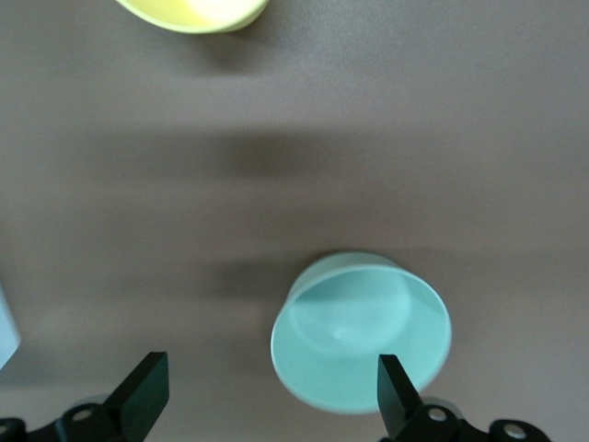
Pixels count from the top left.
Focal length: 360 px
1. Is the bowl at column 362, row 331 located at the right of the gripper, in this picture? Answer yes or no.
Yes
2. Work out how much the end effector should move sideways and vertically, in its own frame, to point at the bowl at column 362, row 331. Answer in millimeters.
63 mm to the right / 35 mm down
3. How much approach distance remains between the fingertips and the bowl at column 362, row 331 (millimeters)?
122 mm
